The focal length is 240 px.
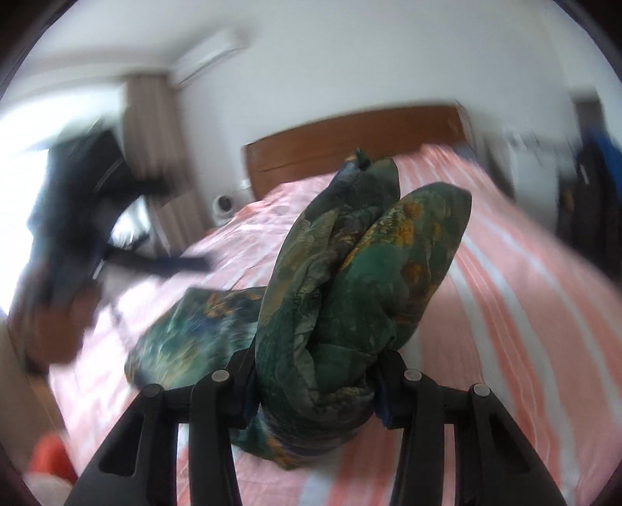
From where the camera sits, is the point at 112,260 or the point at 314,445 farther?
the point at 112,260

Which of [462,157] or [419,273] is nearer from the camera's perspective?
[419,273]

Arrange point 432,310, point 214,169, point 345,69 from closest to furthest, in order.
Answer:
1. point 432,310
2. point 345,69
3. point 214,169

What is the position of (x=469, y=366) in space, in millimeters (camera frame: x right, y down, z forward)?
(189, 121, 228)

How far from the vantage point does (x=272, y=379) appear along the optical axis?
0.080 meters

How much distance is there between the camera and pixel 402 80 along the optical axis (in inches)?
52.39

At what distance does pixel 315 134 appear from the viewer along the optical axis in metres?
1.631

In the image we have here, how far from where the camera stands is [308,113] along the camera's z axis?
164.2 centimetres

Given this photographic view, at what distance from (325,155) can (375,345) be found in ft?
5.973

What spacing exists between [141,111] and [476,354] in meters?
2.694

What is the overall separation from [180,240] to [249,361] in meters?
2.145

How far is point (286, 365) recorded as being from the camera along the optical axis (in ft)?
0.257

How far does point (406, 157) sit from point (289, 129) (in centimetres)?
92.7

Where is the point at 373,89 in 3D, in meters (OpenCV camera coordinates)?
(0.454, -1.363, 1.432)

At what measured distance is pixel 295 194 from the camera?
1550 mm

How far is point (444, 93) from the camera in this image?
1.283 m

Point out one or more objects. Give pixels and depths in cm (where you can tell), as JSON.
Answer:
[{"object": "garment", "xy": [350, 273]}, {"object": "wooden headboard", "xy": [350, 140], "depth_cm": 158.5}, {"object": "bed", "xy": [505, 292], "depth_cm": 31.2}]

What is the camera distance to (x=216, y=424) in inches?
2.15
